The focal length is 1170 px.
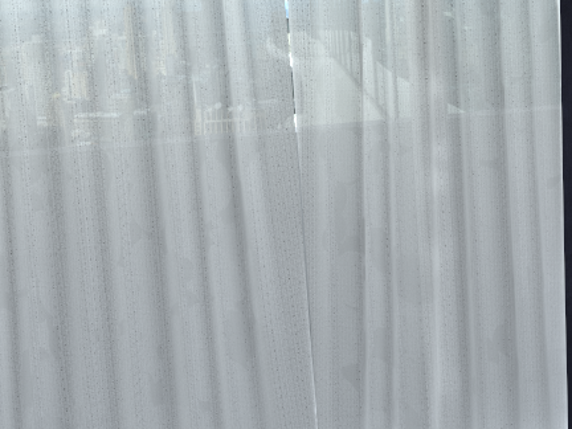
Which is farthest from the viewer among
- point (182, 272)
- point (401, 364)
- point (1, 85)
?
point (401, 364)

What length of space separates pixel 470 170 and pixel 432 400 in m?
0.75

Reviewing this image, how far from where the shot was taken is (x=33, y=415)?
11.1ft

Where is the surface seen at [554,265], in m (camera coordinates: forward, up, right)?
(3.85, -0.17, 0.89)

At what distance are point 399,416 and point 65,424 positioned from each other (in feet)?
3.45

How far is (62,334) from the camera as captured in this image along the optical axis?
331cm

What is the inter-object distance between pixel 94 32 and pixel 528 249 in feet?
5.08

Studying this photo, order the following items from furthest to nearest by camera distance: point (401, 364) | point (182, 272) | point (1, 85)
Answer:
1. point (401, 364)
2. point (182, 272)
3. point (1, 85)

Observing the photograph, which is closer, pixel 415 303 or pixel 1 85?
pixel 1 85

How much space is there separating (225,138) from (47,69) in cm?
53

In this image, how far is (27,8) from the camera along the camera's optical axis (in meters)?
3.23

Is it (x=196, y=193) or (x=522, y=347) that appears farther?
(x=522, y=347)

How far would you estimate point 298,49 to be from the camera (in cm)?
346

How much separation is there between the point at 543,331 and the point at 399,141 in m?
0.82

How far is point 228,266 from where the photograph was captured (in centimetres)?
348

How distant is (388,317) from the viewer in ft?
11.9

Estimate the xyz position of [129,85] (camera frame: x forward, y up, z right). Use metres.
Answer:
(3.31, 0.36, -0.44)

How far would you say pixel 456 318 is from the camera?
3.72 meters

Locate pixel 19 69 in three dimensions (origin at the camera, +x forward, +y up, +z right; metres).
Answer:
(3.28, 0.40, -0.73)

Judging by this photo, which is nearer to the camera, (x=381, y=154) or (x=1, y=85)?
(x=1, y=85)

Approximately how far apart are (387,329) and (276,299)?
37cm

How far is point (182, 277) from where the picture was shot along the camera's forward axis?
3468mm

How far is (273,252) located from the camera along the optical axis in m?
3.51
